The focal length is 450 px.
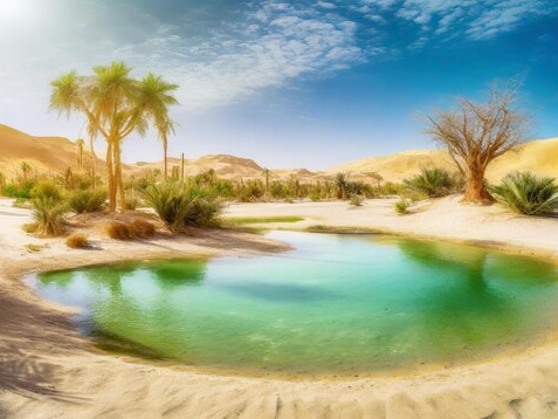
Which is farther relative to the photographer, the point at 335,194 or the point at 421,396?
the point at 335,194

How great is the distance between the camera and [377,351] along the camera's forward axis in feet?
16.8

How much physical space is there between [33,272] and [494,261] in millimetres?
10404

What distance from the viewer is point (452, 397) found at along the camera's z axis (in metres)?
3.67

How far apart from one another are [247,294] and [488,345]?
156 inches

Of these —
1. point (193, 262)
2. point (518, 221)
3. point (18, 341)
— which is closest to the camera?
point (18, 341)

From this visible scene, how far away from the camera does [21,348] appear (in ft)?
14.9

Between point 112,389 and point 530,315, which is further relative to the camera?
point 530,315

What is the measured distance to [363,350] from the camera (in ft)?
16.9

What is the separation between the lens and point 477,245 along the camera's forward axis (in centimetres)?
1362

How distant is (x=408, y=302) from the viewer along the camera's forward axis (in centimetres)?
731

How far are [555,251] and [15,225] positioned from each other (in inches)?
611

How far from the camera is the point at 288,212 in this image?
25840mm

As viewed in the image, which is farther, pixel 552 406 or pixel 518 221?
pixel 518 221

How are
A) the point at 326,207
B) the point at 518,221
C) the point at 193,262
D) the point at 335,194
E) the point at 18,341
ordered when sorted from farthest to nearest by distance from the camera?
the point at 335,194, the point at 326,207, the point at 518,221, the point at 193,262, the point at 18,341

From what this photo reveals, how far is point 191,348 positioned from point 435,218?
50.2 feet

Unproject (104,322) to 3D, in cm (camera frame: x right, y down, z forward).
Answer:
(-237, 153, 622)

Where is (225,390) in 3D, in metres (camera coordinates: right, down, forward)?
(-0.46, 1.54, 3.85)

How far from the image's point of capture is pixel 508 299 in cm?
744

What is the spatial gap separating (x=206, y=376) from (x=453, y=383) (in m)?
2.28

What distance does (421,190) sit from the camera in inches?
985

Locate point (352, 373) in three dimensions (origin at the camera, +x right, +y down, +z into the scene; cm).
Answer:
(74, 164, 449)

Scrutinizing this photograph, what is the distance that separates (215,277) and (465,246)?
823cm
